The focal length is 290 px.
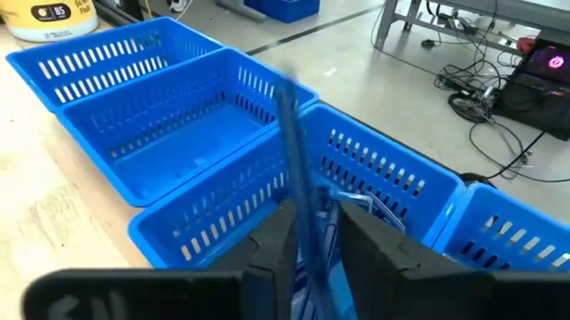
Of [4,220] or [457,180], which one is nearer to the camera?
[457,180]

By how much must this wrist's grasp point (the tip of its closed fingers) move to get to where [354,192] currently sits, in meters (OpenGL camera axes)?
(0.043, -0.006, -0.116)

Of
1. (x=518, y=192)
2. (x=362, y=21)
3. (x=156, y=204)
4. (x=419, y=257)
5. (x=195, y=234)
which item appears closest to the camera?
(x=419, y=257)

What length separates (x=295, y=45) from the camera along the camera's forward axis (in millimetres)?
2370

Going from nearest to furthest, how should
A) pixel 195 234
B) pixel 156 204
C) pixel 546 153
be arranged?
pixel 156 204
pixel 195 234
pixel 546 153

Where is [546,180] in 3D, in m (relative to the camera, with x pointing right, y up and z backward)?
(1.317, -0.098, -1.447)

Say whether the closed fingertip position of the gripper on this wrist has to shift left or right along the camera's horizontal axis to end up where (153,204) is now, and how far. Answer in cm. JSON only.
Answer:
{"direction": "left", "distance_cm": 7.9}

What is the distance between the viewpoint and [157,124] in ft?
0.842

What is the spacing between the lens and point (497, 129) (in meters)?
1.734

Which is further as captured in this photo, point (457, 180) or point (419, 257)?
point (457, 180)

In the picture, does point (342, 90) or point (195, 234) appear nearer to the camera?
point (195, 234)

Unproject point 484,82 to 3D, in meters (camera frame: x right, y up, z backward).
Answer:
(1.426, 0.573, -2.063)

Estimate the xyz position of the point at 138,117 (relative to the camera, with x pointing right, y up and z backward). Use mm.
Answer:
(-124, 37, -240)

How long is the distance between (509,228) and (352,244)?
138 mm

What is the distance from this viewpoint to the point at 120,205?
213 millimetres

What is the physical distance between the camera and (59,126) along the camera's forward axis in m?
0.270

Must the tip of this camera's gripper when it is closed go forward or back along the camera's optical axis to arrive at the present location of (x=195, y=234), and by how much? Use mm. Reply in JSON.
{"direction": "forward", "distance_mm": 66}

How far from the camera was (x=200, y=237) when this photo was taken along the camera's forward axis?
0.179 m

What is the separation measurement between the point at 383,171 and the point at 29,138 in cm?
30.4

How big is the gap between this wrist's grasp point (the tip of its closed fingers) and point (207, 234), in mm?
100

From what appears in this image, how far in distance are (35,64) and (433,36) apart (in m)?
3.140

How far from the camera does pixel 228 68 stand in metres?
0.278

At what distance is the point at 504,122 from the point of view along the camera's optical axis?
1.792 meters

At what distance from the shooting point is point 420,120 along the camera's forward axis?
1753 millimetres

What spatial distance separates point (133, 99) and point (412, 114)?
1828mm

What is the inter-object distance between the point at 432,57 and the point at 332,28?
0.920 m
